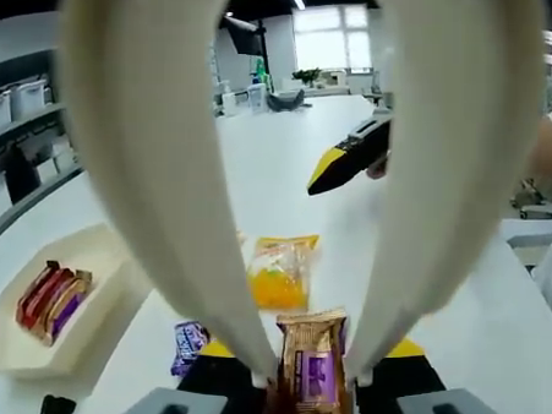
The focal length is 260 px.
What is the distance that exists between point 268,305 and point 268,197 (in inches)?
6.58

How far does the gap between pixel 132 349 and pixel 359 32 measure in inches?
207.04

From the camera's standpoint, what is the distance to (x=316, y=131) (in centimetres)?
59.4

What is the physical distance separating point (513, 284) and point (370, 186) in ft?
0.65

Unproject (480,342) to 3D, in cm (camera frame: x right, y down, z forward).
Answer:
(11.3, 7.7, 9.7)

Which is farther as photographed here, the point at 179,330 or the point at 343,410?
the point at 179,330

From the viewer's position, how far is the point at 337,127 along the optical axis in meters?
0.61

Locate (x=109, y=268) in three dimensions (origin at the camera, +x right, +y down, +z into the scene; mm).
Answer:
(-168, 58, 214)

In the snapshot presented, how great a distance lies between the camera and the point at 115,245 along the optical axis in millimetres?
231

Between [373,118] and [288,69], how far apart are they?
4704mm

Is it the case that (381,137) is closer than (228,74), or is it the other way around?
(381,137)

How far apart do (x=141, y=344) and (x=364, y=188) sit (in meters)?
0.27

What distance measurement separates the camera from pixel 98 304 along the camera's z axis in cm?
14.9

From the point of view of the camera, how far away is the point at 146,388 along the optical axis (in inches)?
4.31

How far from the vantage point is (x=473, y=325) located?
10.9 cm

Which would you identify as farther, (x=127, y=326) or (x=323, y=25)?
(x=323, y=25)

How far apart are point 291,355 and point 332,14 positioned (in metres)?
5.34

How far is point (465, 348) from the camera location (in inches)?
3.86

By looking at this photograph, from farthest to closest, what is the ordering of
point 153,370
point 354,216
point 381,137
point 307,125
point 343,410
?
point 307,125
point 354,216
point 381,137
point 153,370
point 343,410

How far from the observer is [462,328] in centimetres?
11.0

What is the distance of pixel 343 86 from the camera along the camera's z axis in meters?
3.10

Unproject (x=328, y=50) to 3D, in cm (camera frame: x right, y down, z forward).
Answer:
(86.5, -287.3, 405.2)

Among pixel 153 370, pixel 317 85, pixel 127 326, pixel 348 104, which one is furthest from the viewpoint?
pixel 317 85
